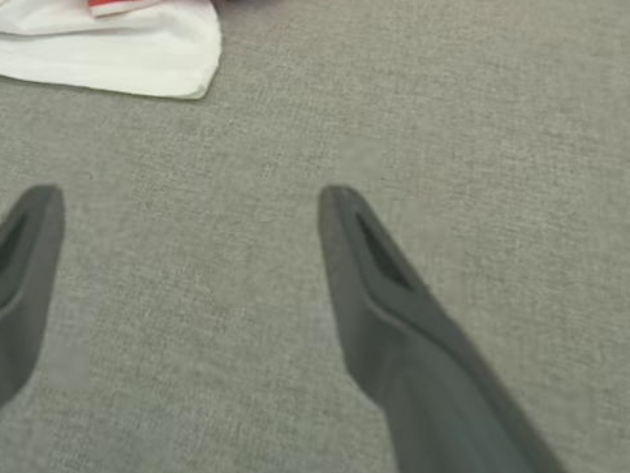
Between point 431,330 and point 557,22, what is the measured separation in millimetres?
259

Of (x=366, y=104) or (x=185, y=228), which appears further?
(x=366, y=104)

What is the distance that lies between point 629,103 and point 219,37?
0.161 m

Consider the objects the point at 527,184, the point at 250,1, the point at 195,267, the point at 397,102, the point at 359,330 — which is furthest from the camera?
the point at 250,1

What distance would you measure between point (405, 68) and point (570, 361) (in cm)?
13.0

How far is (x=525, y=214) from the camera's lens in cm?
22.5

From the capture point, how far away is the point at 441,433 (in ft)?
0.248

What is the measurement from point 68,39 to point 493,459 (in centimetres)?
25.4

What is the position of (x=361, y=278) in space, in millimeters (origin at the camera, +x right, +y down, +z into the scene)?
(6, 6, 91)

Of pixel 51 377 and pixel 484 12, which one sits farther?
pixel 484 12

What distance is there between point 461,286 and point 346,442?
0.060m

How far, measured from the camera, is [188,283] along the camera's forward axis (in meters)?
0.195

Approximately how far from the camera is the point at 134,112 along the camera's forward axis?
0.238 m

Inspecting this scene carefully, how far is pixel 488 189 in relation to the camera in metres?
0.231

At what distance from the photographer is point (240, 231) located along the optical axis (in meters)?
0.209

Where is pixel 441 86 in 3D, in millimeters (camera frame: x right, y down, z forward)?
(49, -59, 263)

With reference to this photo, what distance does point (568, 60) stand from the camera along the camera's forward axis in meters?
0.281

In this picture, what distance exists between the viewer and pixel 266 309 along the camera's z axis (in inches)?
7.63

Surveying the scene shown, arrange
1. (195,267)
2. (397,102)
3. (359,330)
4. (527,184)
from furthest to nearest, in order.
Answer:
1. (397,102)
2. (527,184)
3. (195,267)
4. (359,330)

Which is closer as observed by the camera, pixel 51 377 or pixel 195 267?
pixel 51 377

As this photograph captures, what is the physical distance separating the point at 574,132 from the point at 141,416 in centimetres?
18.3

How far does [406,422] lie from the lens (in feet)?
0.266

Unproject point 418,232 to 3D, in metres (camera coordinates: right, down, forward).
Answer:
(0.032, -0.002, 0.216)
